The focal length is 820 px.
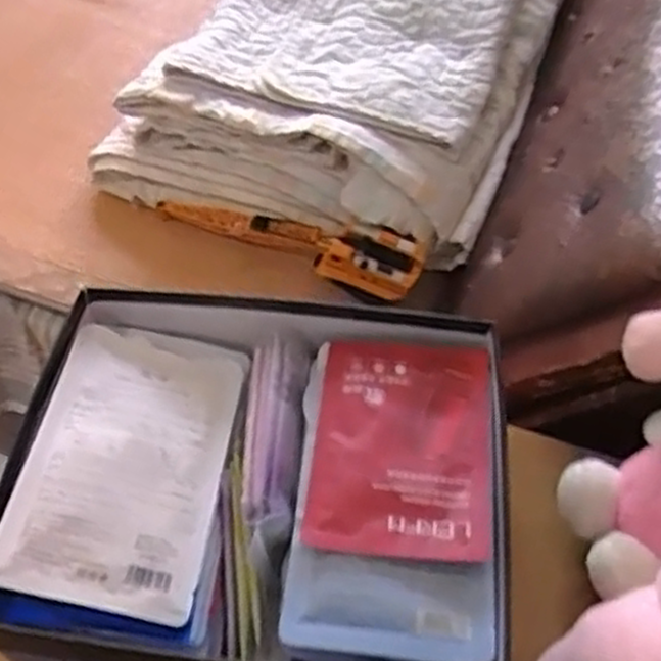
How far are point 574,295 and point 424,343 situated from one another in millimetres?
156

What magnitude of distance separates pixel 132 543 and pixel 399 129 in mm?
501

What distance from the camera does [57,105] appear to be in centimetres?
102.7

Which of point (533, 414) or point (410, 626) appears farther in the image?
point (533, 414)

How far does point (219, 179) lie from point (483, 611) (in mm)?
557

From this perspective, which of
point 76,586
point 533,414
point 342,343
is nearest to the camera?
point 76,586

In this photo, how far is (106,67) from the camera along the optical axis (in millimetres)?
1060

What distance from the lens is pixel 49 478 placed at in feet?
1.611

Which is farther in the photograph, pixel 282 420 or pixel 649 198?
pixel 649 198

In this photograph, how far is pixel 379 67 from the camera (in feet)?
2.844

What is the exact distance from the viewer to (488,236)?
0.796 m

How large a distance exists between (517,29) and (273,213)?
13.68 inches

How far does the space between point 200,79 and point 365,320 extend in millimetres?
432

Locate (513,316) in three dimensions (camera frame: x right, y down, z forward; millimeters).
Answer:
(155, -13, 699)

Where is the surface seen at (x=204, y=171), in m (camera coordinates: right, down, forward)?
(-0.136, -0.173, 0.879)

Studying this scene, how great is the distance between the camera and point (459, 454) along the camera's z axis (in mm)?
514

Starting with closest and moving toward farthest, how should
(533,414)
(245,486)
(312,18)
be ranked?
(245,486) < (533,414) < (312,18)

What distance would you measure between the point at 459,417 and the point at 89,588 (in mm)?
243

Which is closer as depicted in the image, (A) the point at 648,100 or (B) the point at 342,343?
(B) the point at 342,343

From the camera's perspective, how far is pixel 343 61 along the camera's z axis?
878 millimetres

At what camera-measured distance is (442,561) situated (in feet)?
1.574

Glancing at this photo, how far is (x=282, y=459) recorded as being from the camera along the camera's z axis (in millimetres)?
529

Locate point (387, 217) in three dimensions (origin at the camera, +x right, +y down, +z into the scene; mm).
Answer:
(56, -111, 797)
